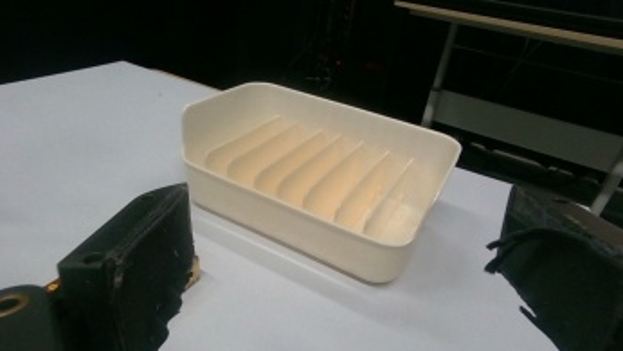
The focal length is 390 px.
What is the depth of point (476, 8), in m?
1.069
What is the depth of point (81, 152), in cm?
44.7
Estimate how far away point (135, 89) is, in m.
0.635
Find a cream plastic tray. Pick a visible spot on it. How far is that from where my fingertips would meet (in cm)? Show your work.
Where the fingertips would meet: at (336, 211), depth ≈ 11.2 cm
Cream plastic tray: at (352, 202), depth ≈ 31.6 cm
Ahead = object depth - fingertip depth = 31.6 - 11.2 = 20.4 cm
Right of the fingertips ≈ 2.9 cm
Down from the fingertips ≈ 0.5 cm
Straight-line distance = √(ahead² + right² + down²) = √(20.4² + 2.9² + 0.5²) = 20.6 cm
